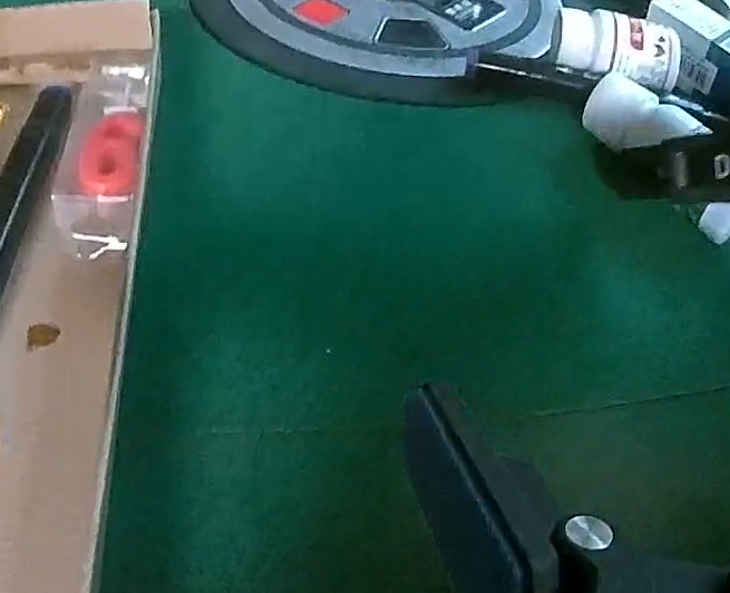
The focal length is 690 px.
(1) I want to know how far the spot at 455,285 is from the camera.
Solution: Looks like 23.0 cm.
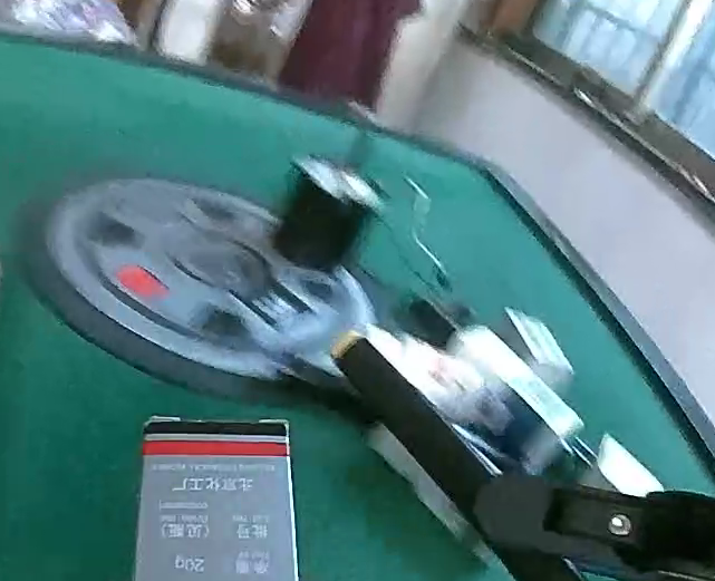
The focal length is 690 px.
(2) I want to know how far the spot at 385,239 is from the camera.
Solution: Looks like 54.0 cm.
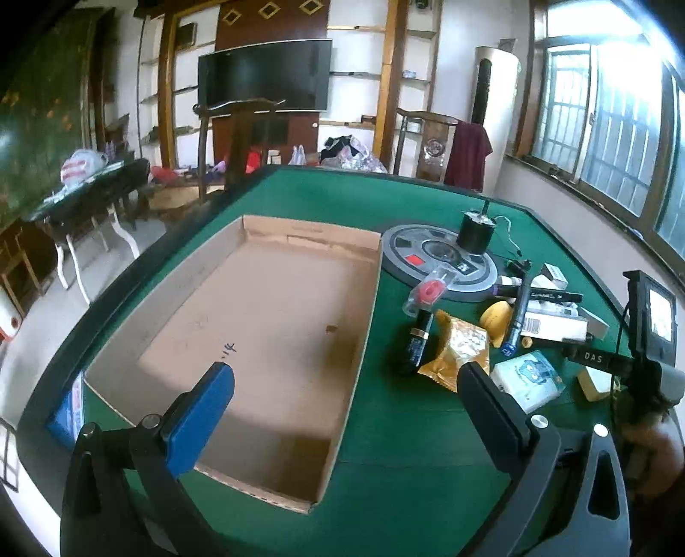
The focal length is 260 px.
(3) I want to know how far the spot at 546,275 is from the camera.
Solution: Looks like 33.0 cm.
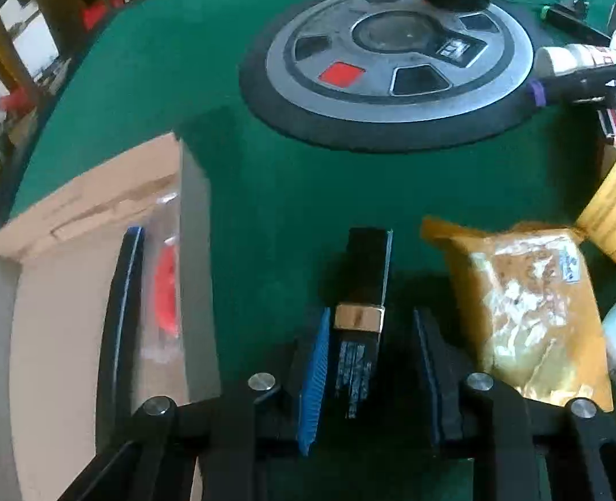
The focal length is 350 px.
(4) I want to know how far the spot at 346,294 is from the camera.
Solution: Looks like 11.8 cm.
